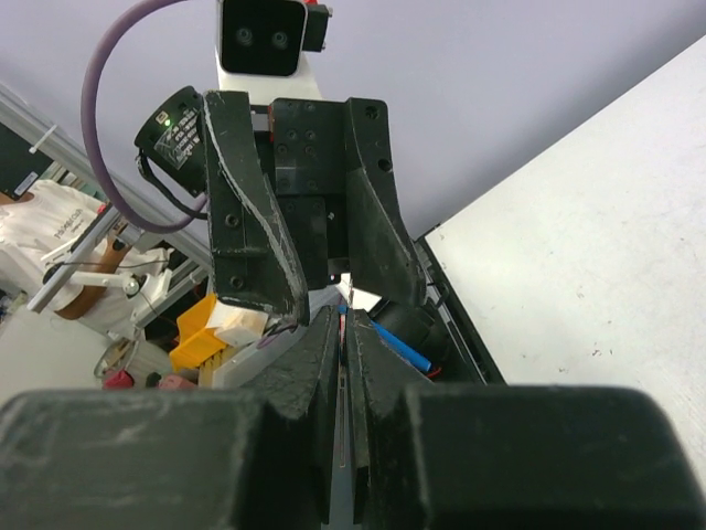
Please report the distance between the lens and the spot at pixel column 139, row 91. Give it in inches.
24.9 inches.
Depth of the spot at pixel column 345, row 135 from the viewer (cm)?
22.9 centimeters.
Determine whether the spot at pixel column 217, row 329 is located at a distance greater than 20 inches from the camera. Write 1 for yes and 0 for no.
1
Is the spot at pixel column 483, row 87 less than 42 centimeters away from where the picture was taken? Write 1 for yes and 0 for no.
0
